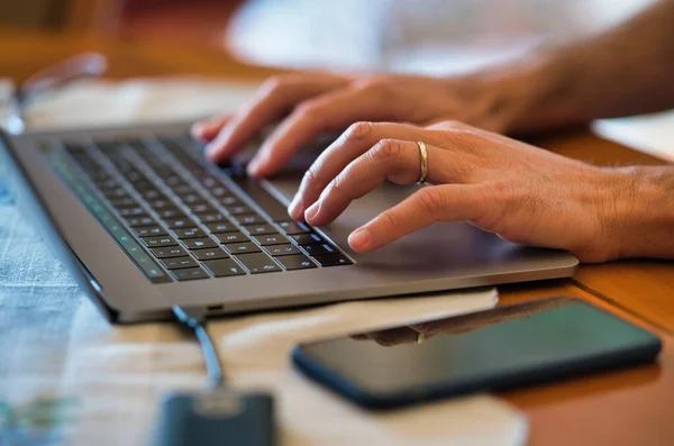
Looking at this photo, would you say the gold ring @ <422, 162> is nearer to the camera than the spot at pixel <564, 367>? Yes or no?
No.
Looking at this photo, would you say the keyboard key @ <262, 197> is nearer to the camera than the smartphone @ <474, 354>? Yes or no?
No.
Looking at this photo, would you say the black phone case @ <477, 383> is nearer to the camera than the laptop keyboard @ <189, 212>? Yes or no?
Yes.
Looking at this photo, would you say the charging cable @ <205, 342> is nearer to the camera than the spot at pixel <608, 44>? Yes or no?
Yes.
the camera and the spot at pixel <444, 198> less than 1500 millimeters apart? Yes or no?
Yes.
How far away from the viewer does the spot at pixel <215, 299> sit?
62.8 centimeters.
